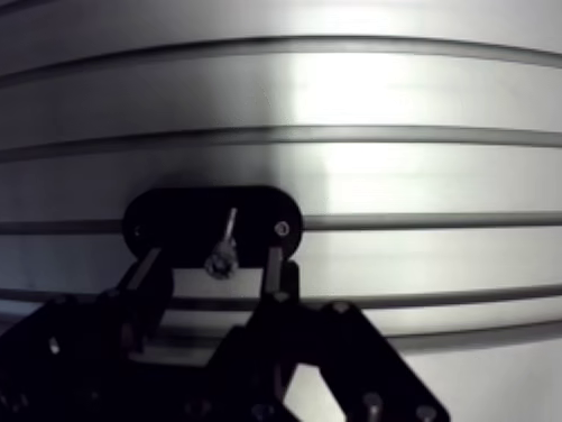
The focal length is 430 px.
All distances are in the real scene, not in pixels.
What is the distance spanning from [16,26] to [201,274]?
0.670 ft

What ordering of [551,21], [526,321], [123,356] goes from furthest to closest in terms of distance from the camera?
1. [526,321]
2. [551,21]
3. [123,356]

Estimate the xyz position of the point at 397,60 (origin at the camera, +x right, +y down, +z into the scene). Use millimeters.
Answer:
(63, -82, 218)

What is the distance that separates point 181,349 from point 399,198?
0.164 m

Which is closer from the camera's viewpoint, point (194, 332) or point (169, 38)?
point (169, 38)

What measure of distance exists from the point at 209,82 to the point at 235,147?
0.039 metres

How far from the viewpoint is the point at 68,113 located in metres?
0.234

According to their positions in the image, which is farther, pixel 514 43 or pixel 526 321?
pixel 526 321

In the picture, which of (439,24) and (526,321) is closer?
(439,24)

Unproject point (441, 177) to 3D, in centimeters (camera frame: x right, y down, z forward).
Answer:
(9.0, -1.9, 23.1)

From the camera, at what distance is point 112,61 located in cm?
23.1

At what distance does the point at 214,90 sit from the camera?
0.227 metres

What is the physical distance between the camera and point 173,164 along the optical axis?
0.238 meters

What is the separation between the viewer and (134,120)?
23.3 centimetres

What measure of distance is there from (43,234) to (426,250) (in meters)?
0.243

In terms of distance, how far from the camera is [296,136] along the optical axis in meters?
0.236

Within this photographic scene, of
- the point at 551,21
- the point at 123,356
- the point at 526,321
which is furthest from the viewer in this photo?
the point at 526,321

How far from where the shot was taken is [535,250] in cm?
23.6

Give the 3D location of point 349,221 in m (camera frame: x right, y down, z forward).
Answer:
(0.039, 0.006, 0.244)

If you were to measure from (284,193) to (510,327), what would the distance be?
175 millimetres

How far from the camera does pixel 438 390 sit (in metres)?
0.250

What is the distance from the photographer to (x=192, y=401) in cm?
8.3

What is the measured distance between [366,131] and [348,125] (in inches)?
0.49
